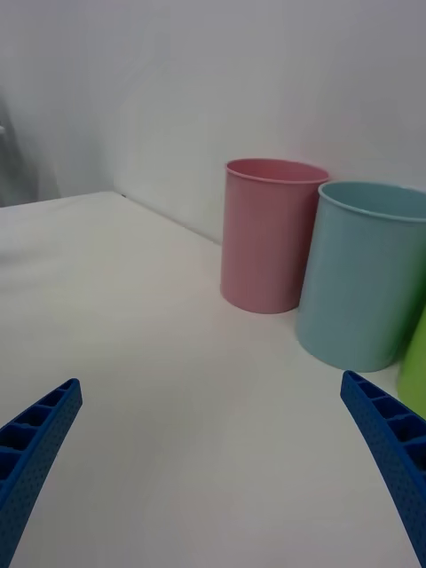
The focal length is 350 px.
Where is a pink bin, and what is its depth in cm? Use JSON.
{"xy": [270, 219], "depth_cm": 50.0}
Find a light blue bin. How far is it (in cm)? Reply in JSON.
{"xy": [366, 277], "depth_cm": 40.7}
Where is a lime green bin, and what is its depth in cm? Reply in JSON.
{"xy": [412, 383], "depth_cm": 41.5}
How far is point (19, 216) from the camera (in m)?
0.916
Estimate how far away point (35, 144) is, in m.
1.510
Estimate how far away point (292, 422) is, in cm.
39.9
